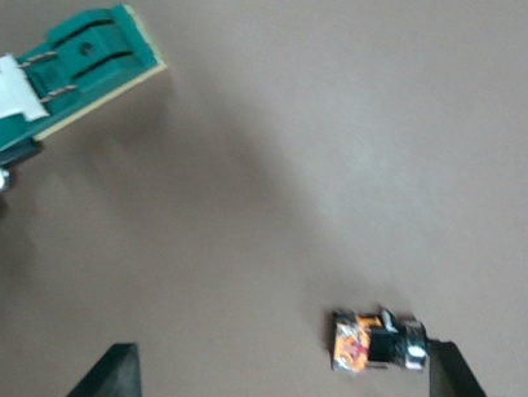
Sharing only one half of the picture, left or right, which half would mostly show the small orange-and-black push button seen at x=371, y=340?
right
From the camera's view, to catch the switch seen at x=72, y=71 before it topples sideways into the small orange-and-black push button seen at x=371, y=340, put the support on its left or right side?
right
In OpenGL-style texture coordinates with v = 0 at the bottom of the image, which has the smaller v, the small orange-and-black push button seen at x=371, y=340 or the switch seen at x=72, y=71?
the small orange-and-black push button
